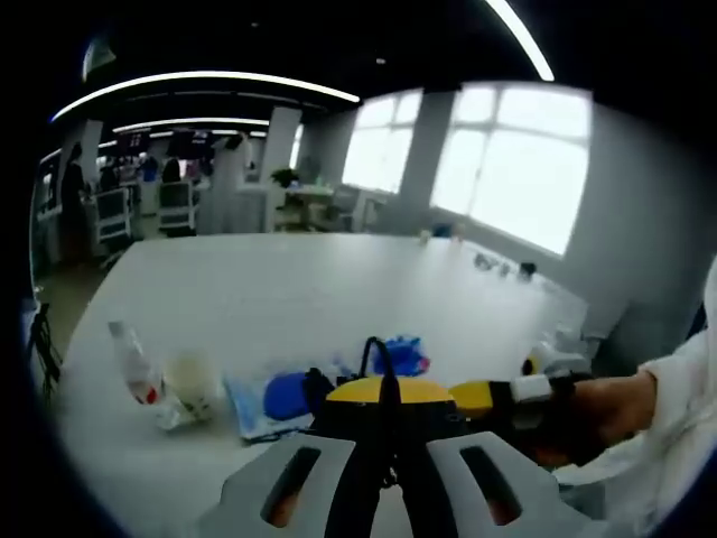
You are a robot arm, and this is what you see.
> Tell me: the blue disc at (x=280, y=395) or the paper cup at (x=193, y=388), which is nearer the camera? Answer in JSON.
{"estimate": "paper cup"}
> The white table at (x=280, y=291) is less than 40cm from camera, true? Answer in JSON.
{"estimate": false}
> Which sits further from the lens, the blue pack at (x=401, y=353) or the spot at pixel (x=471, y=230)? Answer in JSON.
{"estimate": "spot at pixel (x=471, y=230)"}
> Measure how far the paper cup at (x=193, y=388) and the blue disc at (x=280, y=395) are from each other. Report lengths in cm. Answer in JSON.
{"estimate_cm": 13.6}
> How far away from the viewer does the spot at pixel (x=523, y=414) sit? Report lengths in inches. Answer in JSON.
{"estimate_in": 5.4}
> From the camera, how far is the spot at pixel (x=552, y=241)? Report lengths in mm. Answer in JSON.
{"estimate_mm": 1780}
